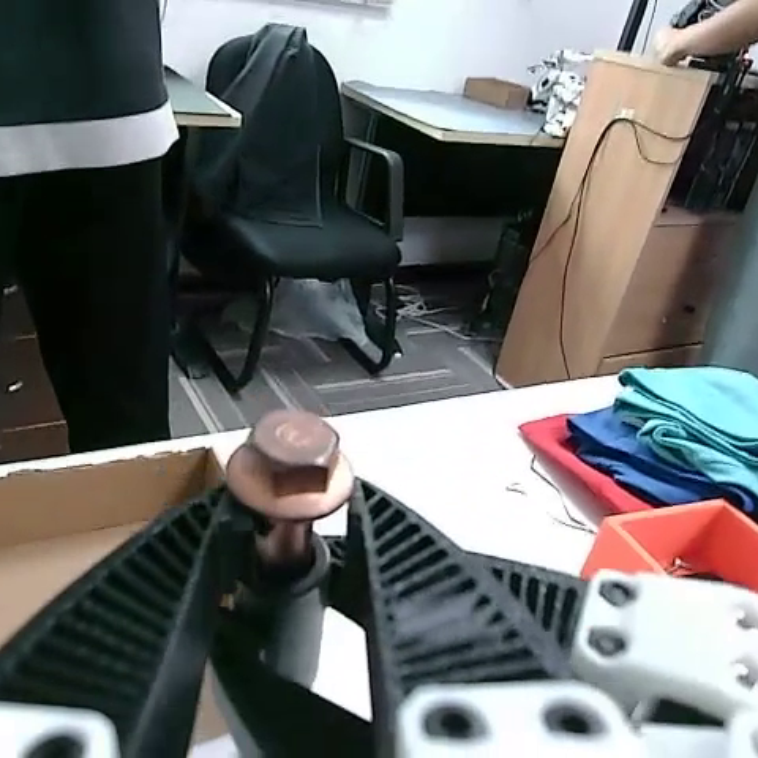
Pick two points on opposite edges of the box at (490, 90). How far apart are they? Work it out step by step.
Actual size ≈ 19.6 cm
Edges: (464, 84), (528, 100)
Size in the image = √((528 - 464)² + (100 - 84)²) = 66 px
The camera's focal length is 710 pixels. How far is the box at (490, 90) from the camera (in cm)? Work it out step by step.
Depth = focal length × actual size / size in the image = 710 × 19.6 / 66 = 210.8 cm
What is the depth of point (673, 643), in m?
0.112
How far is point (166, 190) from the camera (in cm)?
176.7
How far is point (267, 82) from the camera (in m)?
1.690
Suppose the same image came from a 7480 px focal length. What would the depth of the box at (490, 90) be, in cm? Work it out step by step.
Depth = focal length × actual size / size in the image = 7480 × 19.6 / 66 = 2221.3 cm
